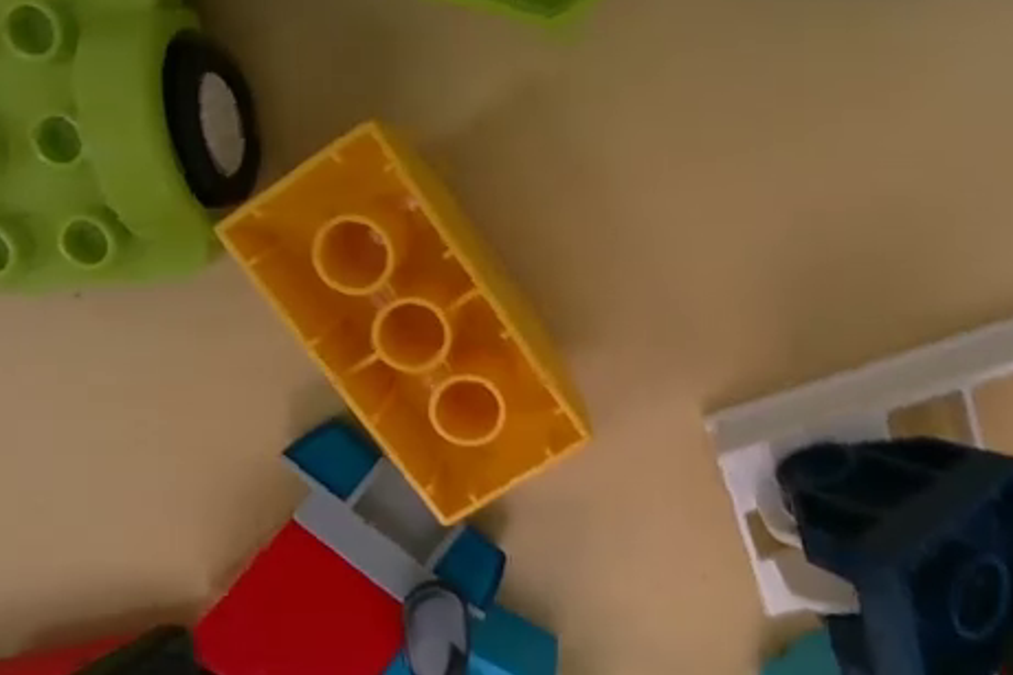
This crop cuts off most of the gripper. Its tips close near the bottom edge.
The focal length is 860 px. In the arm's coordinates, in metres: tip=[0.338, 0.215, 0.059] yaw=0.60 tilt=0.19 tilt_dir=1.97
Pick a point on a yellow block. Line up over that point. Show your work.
Yellow block: pixel (405, 333)
Where the gripper would land: (588, 460)
Offset right in the image ~ -0.031 m
Offset up in the image ~ 0.024 m
Image right, in the arm's axes = (cos(yaw), sin(yaw)) = (cos(0.60), sin(0.60)) = (0.825, 0.565)
Image up, in the arm's axes = (-sin(yaw), cos(yaw)) = (-0.565, 0.825)
Move = offset right * image right + offset up * image up = -0.031 * (0.825, 0.565) + 0.024 * (-0.565, 0.825) = (-0.039, 0.002) m
New position = tip + move = (0.338, 0.215) + (-0.039, 0.002) = (0.299, 0.217) m
Length of the move = sqrt((-0.039)**2 + 0.002**2) = 0.039 m
Lined up before moving (within 0.02 m)? 0.039 >= 0.02, so no
